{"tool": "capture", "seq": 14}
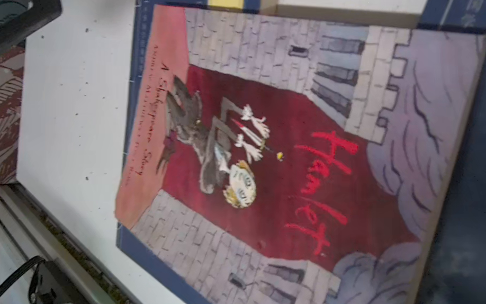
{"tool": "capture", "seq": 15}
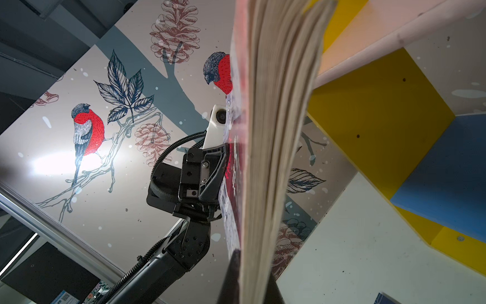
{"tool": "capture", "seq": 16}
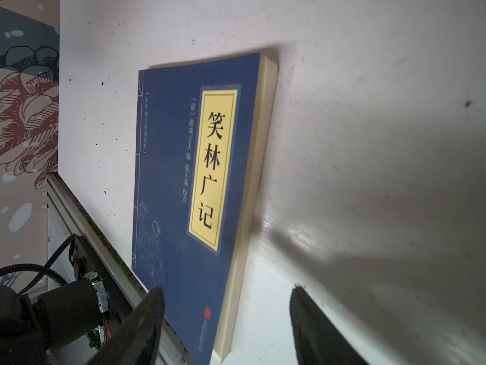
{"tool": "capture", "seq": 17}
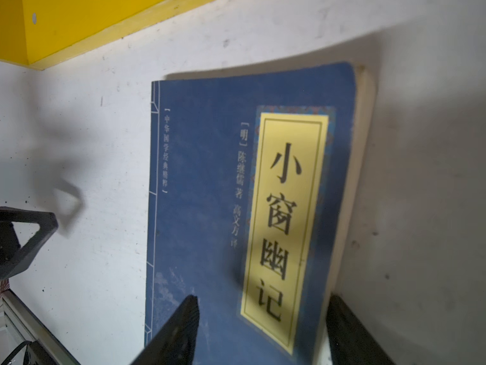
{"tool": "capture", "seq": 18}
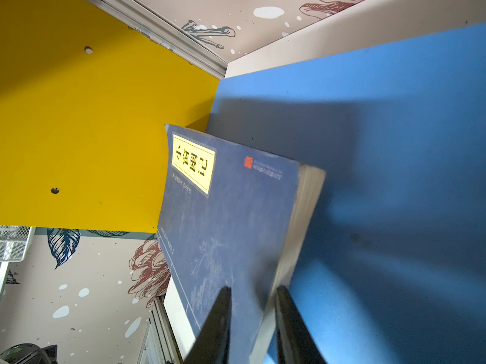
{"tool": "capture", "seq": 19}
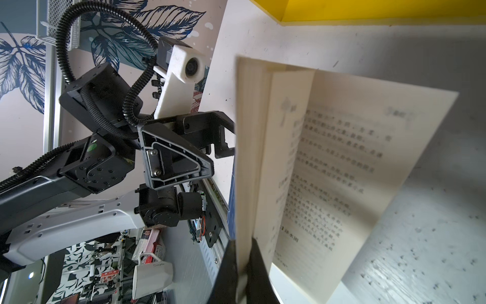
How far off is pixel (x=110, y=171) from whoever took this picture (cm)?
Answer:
24.9 cm
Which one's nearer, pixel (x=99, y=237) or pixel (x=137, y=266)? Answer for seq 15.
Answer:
pixel (x=137, y=266)
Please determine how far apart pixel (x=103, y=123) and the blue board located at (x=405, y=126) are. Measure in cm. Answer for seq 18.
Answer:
24.7 cm
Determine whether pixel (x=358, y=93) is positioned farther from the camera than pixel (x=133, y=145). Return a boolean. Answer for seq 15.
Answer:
false
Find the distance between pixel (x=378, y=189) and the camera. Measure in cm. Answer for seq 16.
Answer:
9.4 cm
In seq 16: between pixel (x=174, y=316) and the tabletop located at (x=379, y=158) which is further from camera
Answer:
pixel (x=174, y=316)
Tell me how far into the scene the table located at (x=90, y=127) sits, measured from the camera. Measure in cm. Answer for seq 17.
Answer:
20.6 cm
